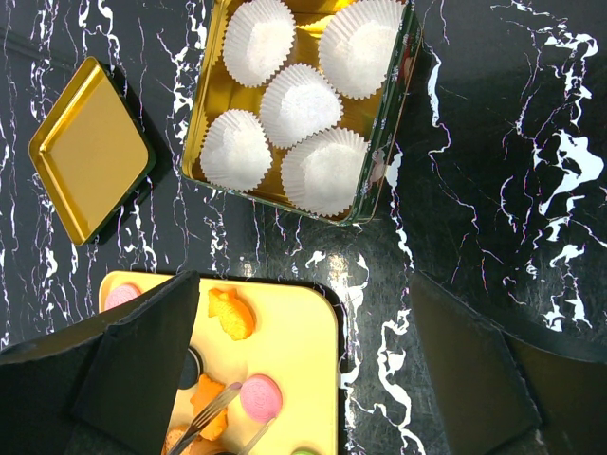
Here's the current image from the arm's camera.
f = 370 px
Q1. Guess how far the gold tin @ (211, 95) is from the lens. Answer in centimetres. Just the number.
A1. 33.3

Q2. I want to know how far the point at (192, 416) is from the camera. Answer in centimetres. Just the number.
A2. 40.2

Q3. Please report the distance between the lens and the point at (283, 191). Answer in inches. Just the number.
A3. 12.9

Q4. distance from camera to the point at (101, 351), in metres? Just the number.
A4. 0.081

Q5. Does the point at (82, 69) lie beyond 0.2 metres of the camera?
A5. Yes.

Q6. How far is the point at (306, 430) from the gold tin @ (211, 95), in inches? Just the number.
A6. 12.6

